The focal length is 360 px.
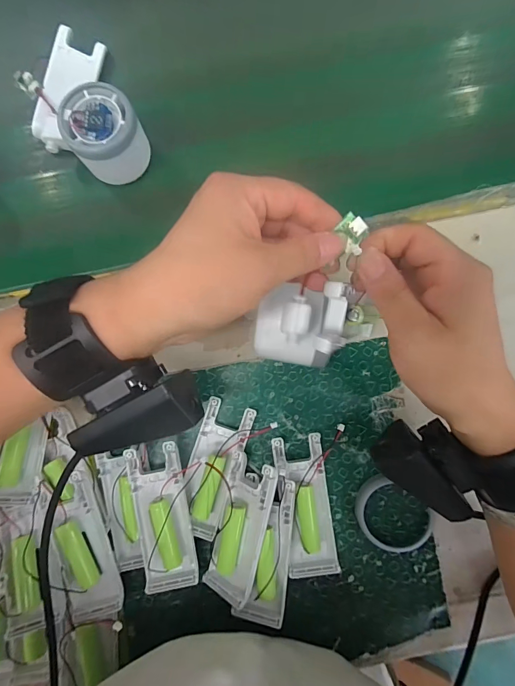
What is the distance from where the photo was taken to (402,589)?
0.280m

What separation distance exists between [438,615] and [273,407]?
0.204 meters

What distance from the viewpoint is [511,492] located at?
0.609 feet

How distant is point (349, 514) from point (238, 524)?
90 millimetres

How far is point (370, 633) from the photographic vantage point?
0.277 metres

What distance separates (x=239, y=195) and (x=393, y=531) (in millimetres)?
274

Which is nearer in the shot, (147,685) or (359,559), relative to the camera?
(147,685)

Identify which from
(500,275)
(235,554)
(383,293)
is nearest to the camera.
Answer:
(383,293)

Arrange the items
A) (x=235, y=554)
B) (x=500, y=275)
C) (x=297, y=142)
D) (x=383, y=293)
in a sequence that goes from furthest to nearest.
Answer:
(x=297, y=142) > (x=500, y=275) > (x=235, y=554) > (x=383, y=293)

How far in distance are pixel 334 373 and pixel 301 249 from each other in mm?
145

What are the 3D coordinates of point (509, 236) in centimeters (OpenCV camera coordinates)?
(21.1, -8.9, 29.9)

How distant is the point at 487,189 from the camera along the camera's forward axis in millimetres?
306

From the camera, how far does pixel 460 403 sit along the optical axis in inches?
6.78

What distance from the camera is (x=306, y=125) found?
36.0 centimetres

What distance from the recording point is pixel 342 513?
0.287 m

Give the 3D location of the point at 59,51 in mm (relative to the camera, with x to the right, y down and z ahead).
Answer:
(-173, -255, 313)

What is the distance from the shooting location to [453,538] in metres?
0.285

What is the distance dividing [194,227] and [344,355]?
0.589 feet

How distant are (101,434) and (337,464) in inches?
7.25

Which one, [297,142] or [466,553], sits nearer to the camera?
[466,553]

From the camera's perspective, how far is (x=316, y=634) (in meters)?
0.276

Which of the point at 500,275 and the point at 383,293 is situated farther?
the point at 500,275

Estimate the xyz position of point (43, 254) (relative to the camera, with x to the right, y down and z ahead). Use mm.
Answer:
(-188, -78, 315)
